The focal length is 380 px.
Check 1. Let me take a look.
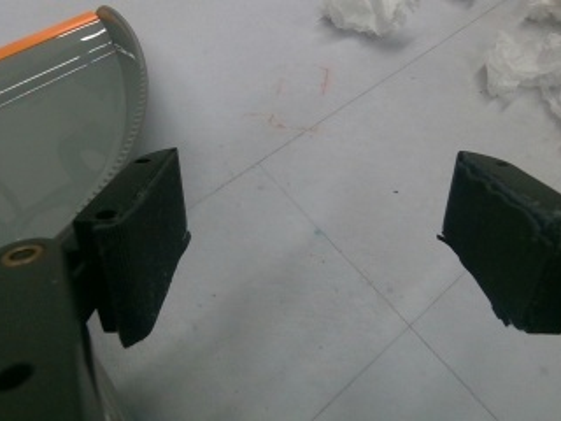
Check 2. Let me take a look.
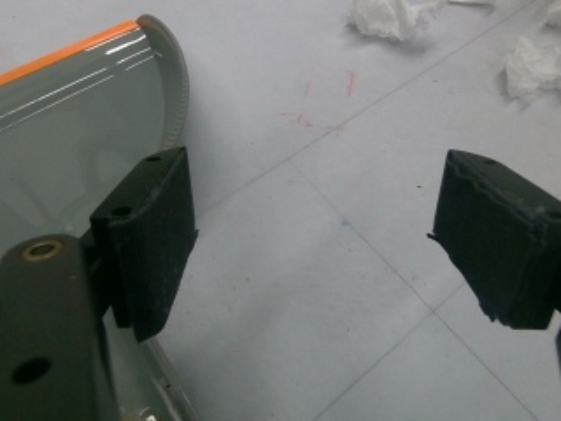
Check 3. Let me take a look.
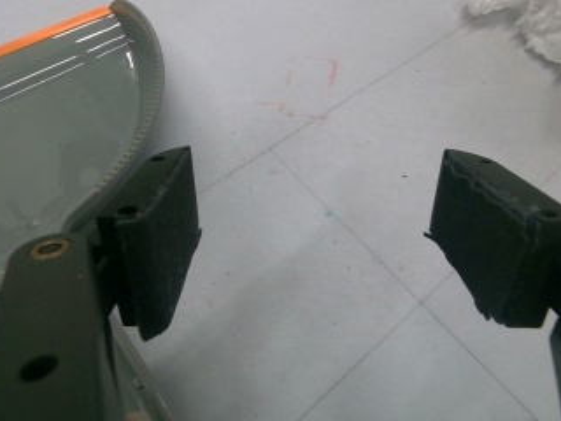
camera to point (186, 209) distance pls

100mm

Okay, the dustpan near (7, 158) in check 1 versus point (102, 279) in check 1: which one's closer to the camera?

point (102, 279) in check 1

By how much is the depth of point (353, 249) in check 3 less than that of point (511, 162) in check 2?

25mm

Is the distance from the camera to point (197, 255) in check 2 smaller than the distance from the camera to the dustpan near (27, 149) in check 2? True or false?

true

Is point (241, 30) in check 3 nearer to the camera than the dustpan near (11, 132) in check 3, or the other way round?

the dustpan near (11, 132) in check 3

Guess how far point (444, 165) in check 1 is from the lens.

168mm

